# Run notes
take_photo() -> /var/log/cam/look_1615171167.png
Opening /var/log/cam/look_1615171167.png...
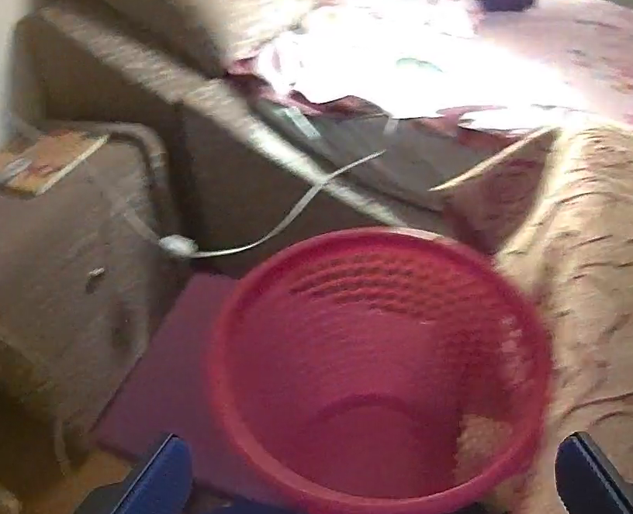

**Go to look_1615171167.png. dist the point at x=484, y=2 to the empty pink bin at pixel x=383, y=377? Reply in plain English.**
~135 centimetres

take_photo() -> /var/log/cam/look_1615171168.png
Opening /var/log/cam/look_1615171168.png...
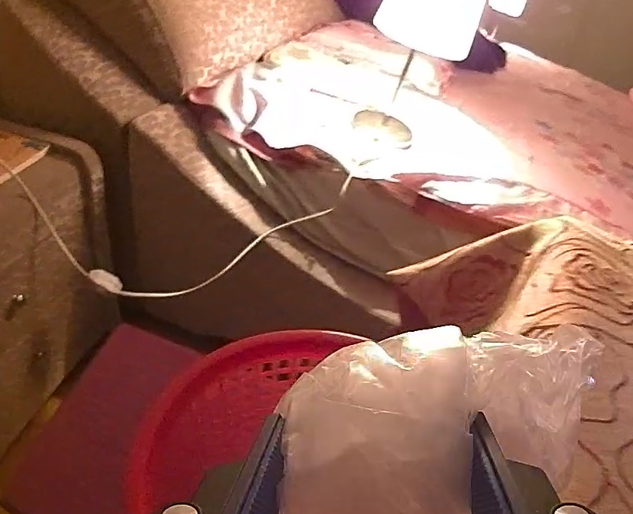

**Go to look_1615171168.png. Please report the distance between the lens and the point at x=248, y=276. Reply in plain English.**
Approximately 80 centimetres.

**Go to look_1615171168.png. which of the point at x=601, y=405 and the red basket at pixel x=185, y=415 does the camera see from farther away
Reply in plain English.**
I'd go with the red basket at pixel x=185, y=415.

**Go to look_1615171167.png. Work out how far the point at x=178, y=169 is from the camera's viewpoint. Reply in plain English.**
Depth: 88 centimetres.

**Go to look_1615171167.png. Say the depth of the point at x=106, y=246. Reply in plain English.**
Approximately 77 centimetres.

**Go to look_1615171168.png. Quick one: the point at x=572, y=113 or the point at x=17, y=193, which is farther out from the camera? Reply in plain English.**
Probably the point at x=572, y=113.

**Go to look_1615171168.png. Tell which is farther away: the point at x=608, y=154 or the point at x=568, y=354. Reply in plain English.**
Probably the point at x=608, y=154.

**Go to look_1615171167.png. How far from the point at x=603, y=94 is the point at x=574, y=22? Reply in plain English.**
My estimate is 73 centimetres.

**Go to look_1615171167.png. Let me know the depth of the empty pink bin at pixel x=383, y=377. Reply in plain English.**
Looks like 42 centimetres.

